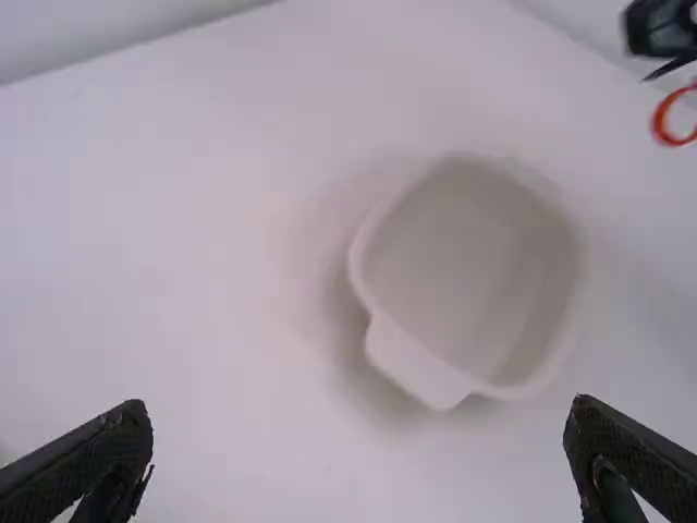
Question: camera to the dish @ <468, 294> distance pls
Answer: 31.7 cm

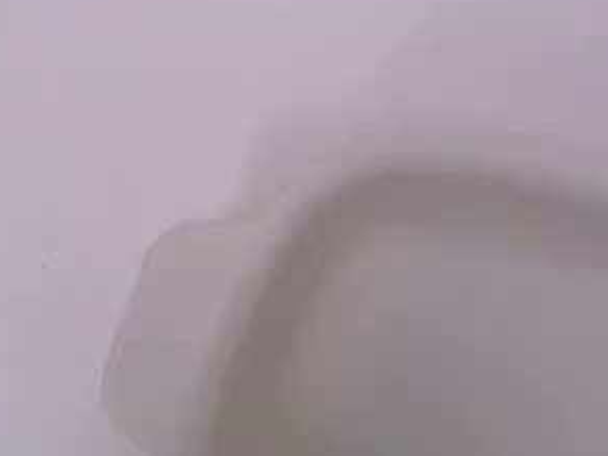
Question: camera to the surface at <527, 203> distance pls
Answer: 23.8 cm

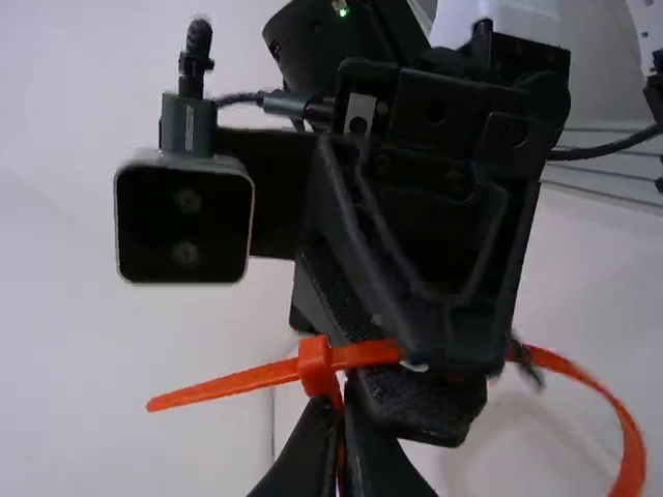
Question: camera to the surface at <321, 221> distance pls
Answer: 11.4 cm

